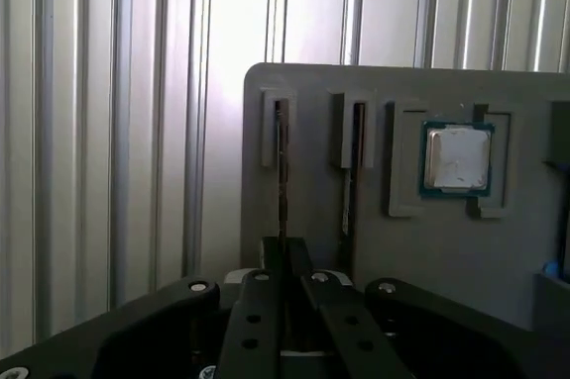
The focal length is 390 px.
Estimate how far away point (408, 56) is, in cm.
20.3
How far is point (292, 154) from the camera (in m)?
0.20
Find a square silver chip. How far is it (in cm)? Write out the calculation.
Position in the image: (458, 148)
Opposite edges: (455, 191), (459, 126)
Size in pixels = √((459 − 455)² + (191 − 126)²) = 65 px
Actual size ≈ 3.2 cm
Distance from the camera = focal length × actual size ÷ size in pixels = 390 × 3.2 ÷ 65 = 19.2 cm
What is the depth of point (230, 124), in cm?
20.3
